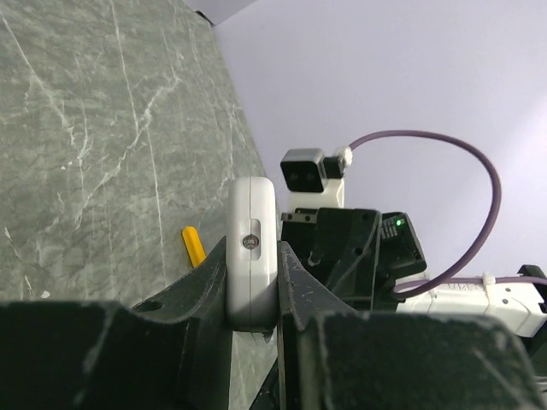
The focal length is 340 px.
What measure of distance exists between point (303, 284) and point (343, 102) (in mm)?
742

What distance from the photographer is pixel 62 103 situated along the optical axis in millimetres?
342

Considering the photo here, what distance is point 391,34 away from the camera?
2.351 ft

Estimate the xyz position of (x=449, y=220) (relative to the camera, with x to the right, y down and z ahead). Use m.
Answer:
(0.395, 0.030, 0.740)

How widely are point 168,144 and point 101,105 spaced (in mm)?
113

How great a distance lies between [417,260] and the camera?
35.5 centimetres

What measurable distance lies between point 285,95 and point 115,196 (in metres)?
0.552

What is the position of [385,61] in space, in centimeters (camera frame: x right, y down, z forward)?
(24.9, -32.1, 72.8)

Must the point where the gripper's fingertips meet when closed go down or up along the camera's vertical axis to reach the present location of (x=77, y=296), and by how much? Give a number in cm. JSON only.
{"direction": "down", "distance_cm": 6.1}

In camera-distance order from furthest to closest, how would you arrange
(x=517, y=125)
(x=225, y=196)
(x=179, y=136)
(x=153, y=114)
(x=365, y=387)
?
(x=517, y=125)
(x=225, y=196)
(x=179, y=136)
(x=153, y=114)
(x=365, y=387)

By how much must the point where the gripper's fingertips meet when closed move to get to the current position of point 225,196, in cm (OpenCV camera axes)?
(-7.7, -3.6, 44.2)

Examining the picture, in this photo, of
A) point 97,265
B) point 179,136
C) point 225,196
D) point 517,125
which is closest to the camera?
point 97,265

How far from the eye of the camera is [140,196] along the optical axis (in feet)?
1.317

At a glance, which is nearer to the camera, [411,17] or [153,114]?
[153,114]

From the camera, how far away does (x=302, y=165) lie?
0.326 m

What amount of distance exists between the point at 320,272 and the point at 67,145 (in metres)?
0.279

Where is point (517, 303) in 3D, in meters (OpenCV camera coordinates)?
(0.289, 0.114, 0.390)

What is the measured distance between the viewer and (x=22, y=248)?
0.263 meters

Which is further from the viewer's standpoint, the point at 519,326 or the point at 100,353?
the point at 519,326

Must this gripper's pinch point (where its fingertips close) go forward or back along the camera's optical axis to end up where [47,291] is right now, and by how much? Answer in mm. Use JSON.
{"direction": "forward", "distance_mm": 120}

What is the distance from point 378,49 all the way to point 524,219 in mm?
477

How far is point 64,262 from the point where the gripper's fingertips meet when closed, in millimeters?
228

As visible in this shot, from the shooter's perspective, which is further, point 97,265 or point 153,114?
point 153,114

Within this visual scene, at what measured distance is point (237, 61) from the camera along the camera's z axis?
83.3cm

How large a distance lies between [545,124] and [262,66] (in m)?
0.615

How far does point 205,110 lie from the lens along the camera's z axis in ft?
2.067

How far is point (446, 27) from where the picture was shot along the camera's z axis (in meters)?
0.683
